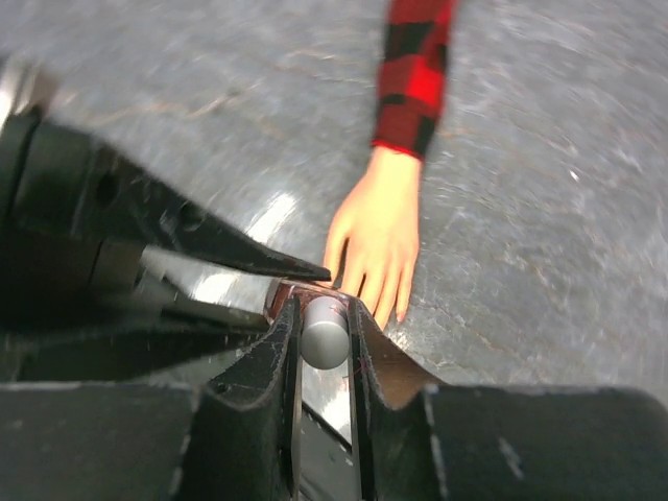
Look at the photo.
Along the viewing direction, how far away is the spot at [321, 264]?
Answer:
0.413 m.
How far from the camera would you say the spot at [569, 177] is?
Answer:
0.410 m.
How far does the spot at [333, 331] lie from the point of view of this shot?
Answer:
0.127 m.
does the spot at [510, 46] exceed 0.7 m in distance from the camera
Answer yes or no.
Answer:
No.
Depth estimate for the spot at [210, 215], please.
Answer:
0.125 m.
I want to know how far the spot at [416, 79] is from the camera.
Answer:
0.365 m.
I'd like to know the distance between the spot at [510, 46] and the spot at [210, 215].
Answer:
0.420 m.
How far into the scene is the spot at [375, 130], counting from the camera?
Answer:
0.380 m.
